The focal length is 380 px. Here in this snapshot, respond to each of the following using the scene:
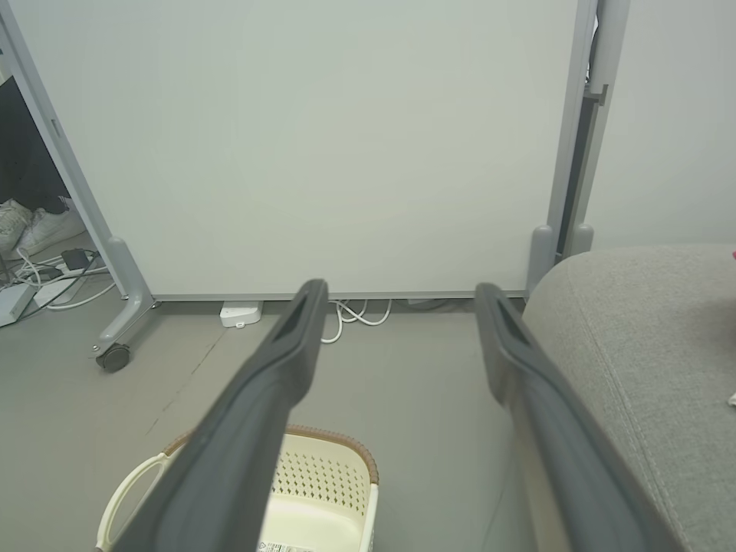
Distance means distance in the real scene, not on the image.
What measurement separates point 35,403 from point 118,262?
34.2cm

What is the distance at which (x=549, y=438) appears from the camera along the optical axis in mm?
64

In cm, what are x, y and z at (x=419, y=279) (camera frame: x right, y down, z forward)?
(11.9, 0.8, 85.8)

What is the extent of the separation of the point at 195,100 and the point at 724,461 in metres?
0.860

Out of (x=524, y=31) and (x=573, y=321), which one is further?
(x=524, y=31)

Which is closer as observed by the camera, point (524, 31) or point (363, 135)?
point (524, 31)

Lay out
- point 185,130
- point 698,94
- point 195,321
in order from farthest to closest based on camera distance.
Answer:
1. point 195,321
2. point 185,130
3. point 698,94

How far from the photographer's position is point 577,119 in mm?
622

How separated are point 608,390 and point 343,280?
0.658 meters

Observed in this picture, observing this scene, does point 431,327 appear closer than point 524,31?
No

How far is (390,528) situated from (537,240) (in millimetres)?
593

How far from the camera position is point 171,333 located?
3.218 feet

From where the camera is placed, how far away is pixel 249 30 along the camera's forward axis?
2.068 ft

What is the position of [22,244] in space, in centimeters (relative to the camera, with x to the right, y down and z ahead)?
(-128.2, -11.8, 145.7)

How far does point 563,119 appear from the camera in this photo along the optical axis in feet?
2.048

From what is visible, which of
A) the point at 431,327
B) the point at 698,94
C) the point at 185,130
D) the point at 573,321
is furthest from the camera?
the point at 431,327

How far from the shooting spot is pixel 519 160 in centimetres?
67.7

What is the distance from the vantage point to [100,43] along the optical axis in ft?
2.224

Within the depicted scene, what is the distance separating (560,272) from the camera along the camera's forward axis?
0.459 m

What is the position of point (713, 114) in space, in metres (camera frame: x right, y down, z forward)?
(0.597, -0.281, 0.570)

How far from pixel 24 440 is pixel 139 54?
2.503 feet

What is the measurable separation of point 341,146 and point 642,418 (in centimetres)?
63.3

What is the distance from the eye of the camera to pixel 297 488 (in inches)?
22.18
